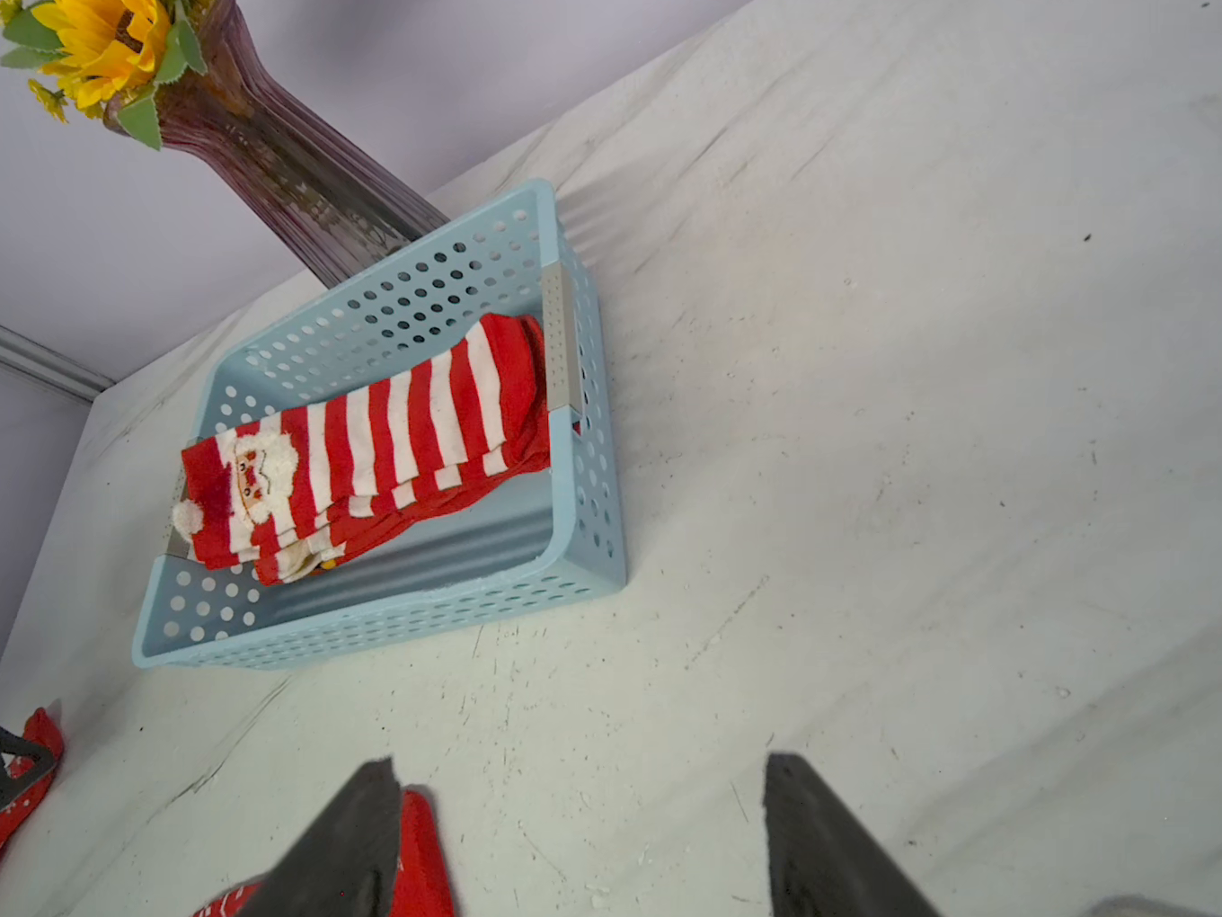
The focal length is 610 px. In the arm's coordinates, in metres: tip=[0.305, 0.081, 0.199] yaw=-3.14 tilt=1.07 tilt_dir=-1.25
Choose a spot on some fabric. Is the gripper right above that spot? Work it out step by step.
Fabric: pixel (324, 477)
Going straight down, the gripper lands at: (812, 810)
Offset right in the image ~ -0.245 m
Offset up in the image ~ 0.163 m
Image right, in the arm's axes = (cos(yaw), sin(yaw)) = (cos(-3.14), sin(-3.14)) = (-1.000, -0.002)
Image up, in the arm's axes = (-sin(yaw), cos(yaw)) = (0.002, -1.000)
Move = offset right * image right + offset up * image up = -0.245 * (-1.000, -0.002) + 0.163 * (0.002, -1.000) = (0.245, -0.163) m
New position = tip + move = (0.305, 0.081) + (0.245, -0.163) = (0.550, -0.082) m
Length of the move = sqrt(0.245**2 + (-0.163)**2) = 0.294 m
Lined up (within 0.02 m)? 0.294 >= 0.02, so no
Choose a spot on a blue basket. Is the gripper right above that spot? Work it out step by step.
Blue basket: pixel (462, 275)
Going straight down, the gripper lands at: (812, 810)
Offset right in the image ~ -0.156 m
Offset up in the image ~ 0.279 m
Image right, in the arm's axes = (cos(yaw), sin(yaw)) = (cos(-3.14), sin(-3.14)) = (-1.000, -0.002)
Image up, in the arm's axes = (-sin(yaw), cos(yaw)) = (0.002, -1.000)
Move = offset right * image right + offset up * image up = -0.156 * (-1.000, -0.002) + 0.279 * (0.002, -1.000) = (0.157, -0.279) m
New position = tip + move = (0.305, 0.081) + (0.157, -0.279) = (0.462, -0.198) m
Length of the move = sqrt(0.157**2 + (-0.279)**2) = 0.320 m
Lined up (within 0.02 m)? 0.320 >= 0.02, so no
